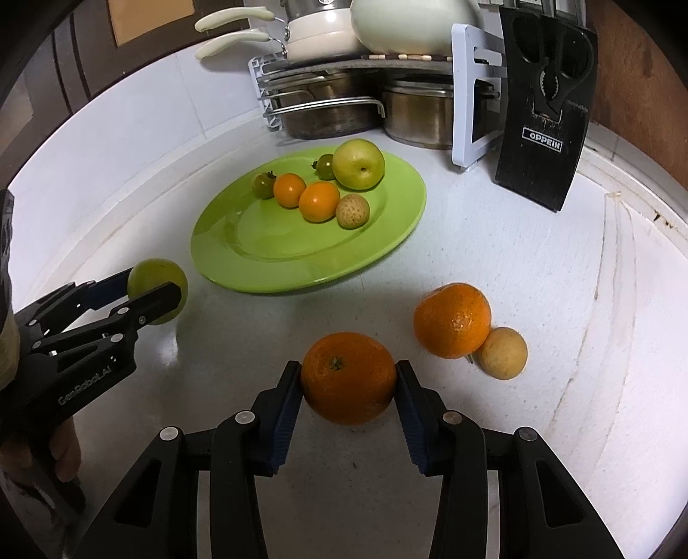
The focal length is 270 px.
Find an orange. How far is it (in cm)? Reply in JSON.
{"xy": [348, 376], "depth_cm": 9.6}
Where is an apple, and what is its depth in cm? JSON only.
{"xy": [151, 271], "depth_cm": 14.2}
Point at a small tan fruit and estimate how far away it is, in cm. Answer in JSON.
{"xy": [503, 353], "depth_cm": 11.2}
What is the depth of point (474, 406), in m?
0.119
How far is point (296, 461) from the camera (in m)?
0.115
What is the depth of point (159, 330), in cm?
18.0
